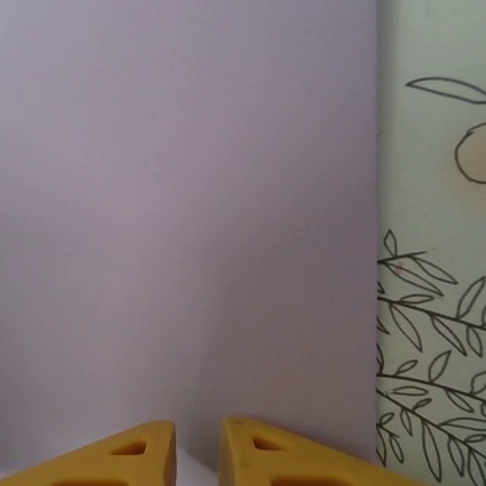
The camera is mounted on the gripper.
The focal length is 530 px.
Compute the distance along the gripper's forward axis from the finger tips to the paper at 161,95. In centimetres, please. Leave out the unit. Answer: 2.5
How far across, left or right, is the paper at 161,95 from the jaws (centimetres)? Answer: left by 0.7
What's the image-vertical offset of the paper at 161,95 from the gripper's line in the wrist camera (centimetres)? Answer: up by 5.6
